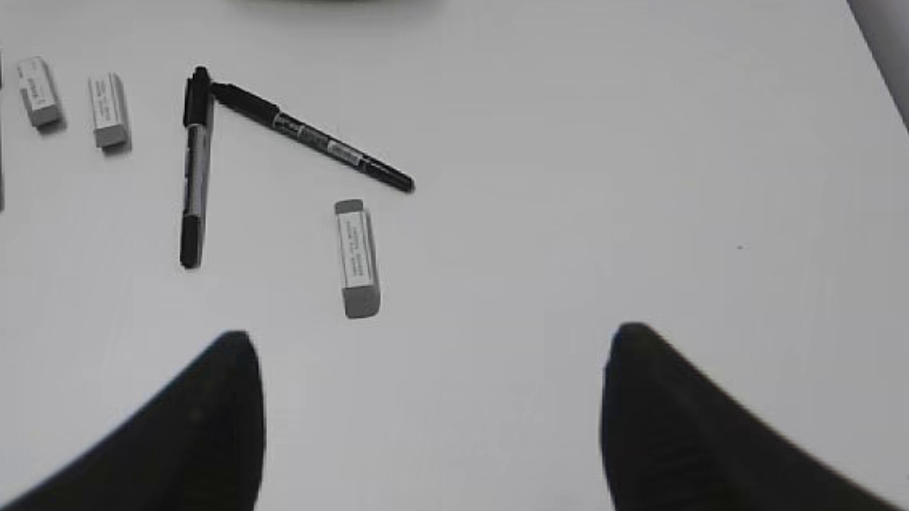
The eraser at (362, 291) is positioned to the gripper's left.
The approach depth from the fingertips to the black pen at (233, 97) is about 355 mm.
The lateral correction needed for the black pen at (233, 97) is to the left.
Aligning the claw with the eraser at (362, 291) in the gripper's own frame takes 32 mm left and 116 mm down.
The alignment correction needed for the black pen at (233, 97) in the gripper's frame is 113 mm left and 52 mm down.
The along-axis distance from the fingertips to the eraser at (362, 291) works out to 235 mm.
